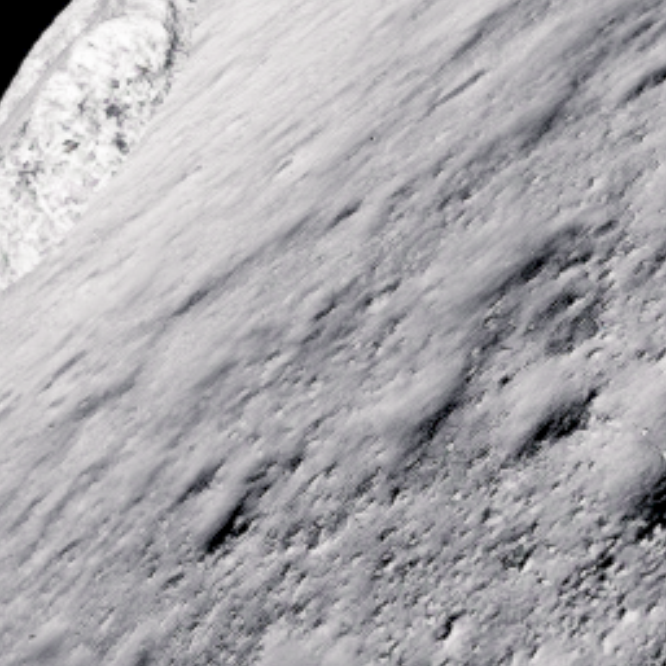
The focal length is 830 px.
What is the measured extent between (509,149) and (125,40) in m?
14.6

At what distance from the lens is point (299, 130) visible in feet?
47.6

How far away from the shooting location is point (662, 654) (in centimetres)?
383

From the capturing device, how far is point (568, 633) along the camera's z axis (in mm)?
4228

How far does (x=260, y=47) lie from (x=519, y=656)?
692 inches

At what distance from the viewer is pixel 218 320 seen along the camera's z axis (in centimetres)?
1119

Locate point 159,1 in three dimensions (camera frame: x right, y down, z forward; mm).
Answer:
(-4850, -9281, 22436)

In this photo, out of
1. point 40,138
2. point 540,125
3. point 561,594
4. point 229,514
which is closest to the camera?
point 561,594

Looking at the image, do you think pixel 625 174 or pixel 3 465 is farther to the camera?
pixel 3 465

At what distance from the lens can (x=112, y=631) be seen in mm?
7499

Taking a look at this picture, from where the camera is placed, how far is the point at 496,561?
4.89 metres

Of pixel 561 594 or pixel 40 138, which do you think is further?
pixel 40 138

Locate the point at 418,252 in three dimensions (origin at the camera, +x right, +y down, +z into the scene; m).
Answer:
(0.87, -0.86, 8.54)

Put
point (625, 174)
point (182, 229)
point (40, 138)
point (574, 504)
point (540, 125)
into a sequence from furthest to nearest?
1. point (40, 138)
2. point (182, 229)
3. point (540, 125)
4. point (625, 174)
5. point (574, 504)

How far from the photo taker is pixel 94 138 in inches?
799

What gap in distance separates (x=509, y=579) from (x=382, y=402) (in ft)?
8.08

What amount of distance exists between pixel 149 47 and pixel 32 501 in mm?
13460

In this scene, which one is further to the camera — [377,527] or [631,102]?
[631,102]

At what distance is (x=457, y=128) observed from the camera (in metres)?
10.2

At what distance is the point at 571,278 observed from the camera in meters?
6.38

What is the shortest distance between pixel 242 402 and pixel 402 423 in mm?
2770

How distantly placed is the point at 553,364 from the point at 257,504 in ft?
9.54

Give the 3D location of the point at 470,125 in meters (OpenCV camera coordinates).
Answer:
(1.66, -2.54, 9.95)
